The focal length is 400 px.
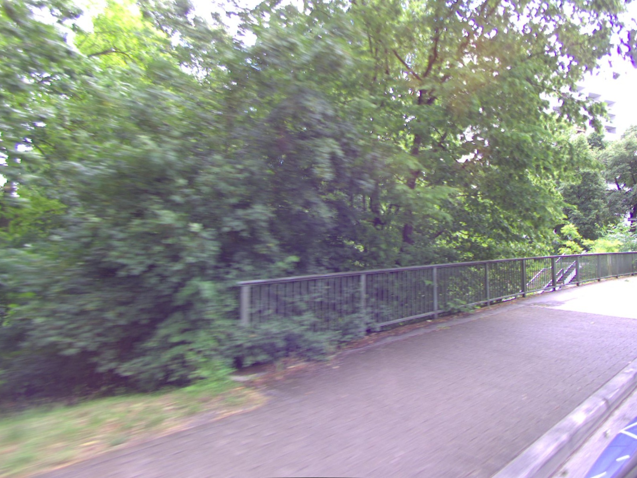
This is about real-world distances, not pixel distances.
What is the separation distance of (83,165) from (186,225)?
4.53 feet

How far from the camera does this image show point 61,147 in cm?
708

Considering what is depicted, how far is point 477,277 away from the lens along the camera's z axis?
8.42 m

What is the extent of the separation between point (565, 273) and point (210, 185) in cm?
1123

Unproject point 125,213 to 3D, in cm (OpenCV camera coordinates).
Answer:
(-258, -33, 525)

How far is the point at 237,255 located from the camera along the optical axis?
5098 millimetres

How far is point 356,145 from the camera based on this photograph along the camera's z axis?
18.1ft

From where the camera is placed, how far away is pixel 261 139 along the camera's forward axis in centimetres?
535

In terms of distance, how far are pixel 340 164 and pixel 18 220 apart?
16.2 meters

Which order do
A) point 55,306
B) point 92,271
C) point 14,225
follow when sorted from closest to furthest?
point 55,306 < point 92,271 < point 14,225

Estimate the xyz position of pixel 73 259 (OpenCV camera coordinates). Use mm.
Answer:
(-3803, 303, 6096)

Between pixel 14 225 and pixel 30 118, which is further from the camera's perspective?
pixel 14 225

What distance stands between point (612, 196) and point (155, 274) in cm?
4803

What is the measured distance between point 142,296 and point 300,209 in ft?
7.75

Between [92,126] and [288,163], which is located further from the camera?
[288,163]

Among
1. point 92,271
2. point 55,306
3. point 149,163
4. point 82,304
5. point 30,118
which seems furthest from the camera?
point 30,118

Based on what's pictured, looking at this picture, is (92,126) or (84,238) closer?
(92,126)

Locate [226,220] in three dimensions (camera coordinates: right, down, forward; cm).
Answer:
(-111, -22, 477)

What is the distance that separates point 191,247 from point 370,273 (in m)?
2.92

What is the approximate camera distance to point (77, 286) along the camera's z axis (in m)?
5.59

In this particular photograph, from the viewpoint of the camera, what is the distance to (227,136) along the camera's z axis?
5.15 meters

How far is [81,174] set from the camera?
15.6 feet

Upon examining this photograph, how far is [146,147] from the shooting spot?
4245 mm
